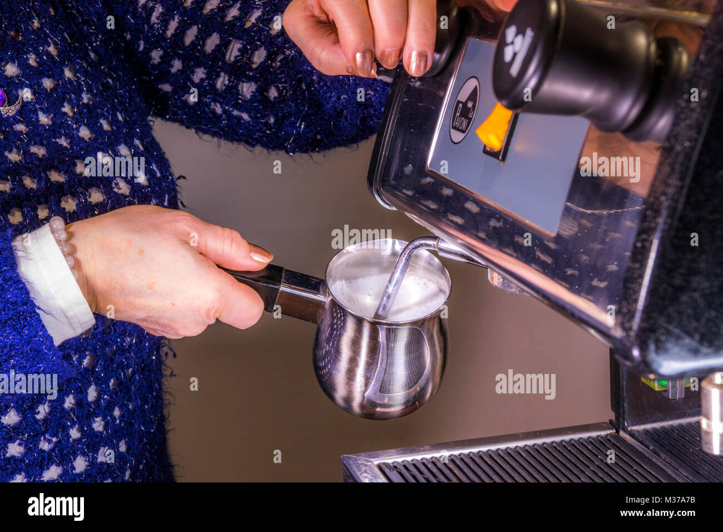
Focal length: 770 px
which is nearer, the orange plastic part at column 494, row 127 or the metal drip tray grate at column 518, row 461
The orange plastic part, it seems.

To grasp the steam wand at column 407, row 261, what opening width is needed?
Something like 0.4in.

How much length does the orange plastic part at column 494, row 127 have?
I'd put the orange plastic part at column 494, row 127 at 1.0in.

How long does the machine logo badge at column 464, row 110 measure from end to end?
Roughly 1.7in.

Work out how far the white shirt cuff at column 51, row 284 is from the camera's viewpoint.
The white shirt cuff at column 51, row 284 sits about 21.6in away.

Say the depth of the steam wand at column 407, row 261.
The camera is 21.9in from the steam wand at column 407, row 261.

